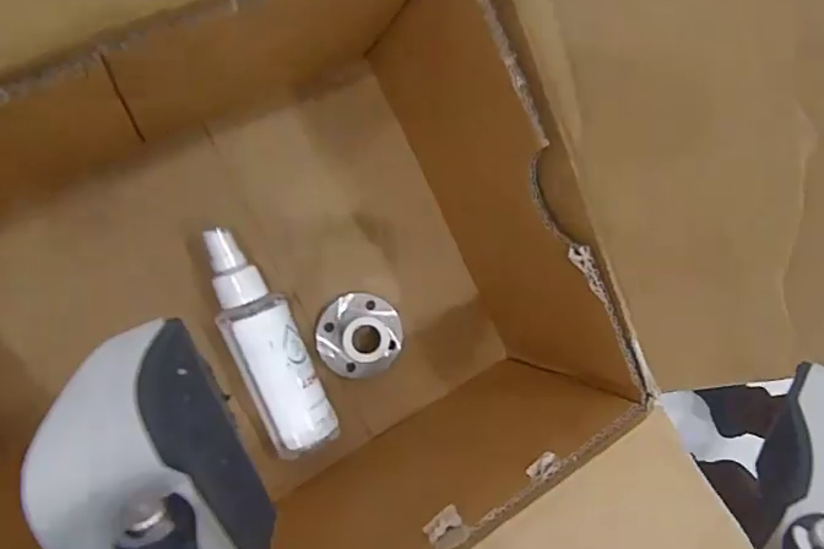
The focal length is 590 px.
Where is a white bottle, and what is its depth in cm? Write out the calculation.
Position in the image: (260, 332)
Edges: (213, 228), (315, 447)
Size in pixels = √((315 - 213)² + (447 - 228)²) = 242 px
Real size ≈ 12.1 cm
Distance from the camera = focal length × real size / size in pixels = 590 × 12.1 / 242 = 29.5 cm
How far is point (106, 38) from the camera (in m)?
0.162
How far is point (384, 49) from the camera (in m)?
0.290
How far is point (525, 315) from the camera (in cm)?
32.9
